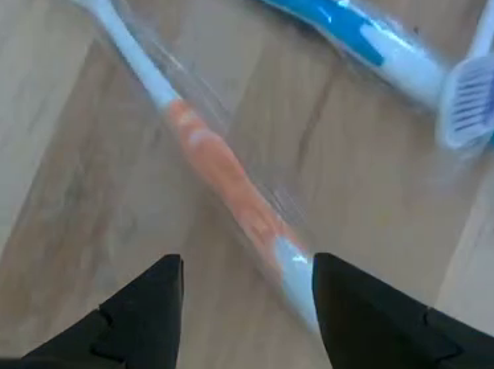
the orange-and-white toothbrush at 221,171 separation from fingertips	3.7 centimeters
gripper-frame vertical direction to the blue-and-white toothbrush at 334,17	up
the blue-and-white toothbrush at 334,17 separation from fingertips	8.3 centimeters
